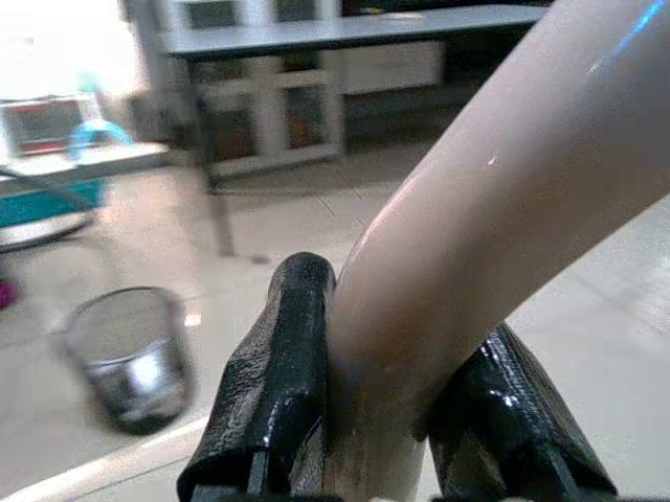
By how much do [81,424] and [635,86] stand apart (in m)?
1.162

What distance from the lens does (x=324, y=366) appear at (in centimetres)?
5.8

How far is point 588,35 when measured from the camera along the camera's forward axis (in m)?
0.063

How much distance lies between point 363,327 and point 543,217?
3.7 cm

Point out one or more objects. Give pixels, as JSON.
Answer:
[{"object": "dustpan handle", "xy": [492, 199]}]

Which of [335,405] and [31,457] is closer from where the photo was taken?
[335,405]

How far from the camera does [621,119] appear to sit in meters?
0.063

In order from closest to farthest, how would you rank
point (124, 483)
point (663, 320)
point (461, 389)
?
point (461, 389) → point (124, 483) → point (663, 320)

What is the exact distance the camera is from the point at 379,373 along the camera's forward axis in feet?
0.202

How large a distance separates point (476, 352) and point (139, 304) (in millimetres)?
1030

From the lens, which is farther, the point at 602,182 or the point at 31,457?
the point at 31,457

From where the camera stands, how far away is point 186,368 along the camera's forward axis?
0.950 m

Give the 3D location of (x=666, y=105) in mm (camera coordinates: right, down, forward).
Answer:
(49, -21, 61)

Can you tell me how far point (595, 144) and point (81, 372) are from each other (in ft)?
3.139

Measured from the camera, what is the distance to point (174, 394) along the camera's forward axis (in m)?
0.917

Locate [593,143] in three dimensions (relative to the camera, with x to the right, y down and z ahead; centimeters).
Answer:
(4.1, -1.6, 6.6)

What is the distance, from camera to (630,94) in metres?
0.062

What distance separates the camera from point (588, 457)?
65mm
